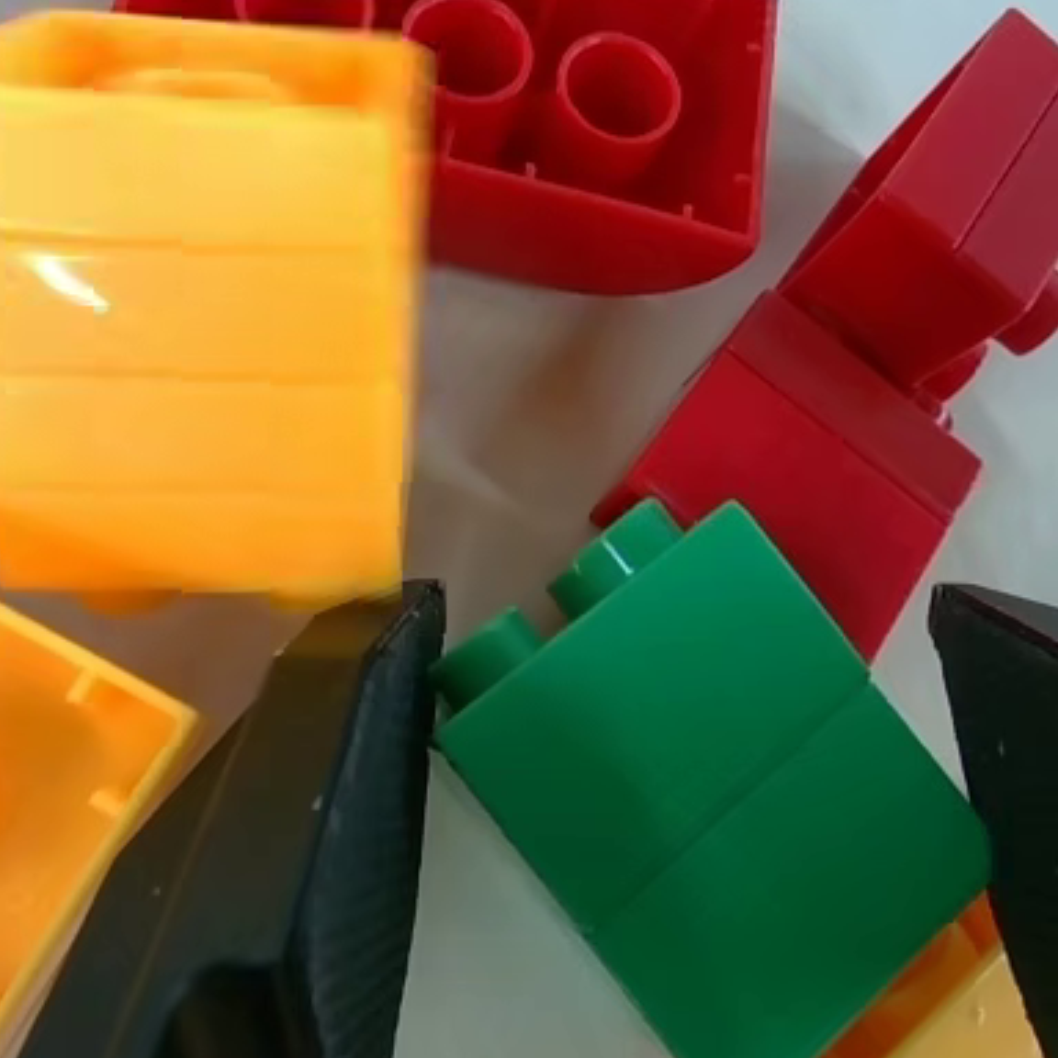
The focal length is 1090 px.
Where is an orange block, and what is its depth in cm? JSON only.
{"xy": [166, 210], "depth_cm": 7.5}
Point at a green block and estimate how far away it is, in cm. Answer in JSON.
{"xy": [692, 761], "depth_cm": 8.6}
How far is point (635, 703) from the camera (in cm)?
8.6
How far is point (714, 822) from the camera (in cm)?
8.5
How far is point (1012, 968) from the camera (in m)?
0.09
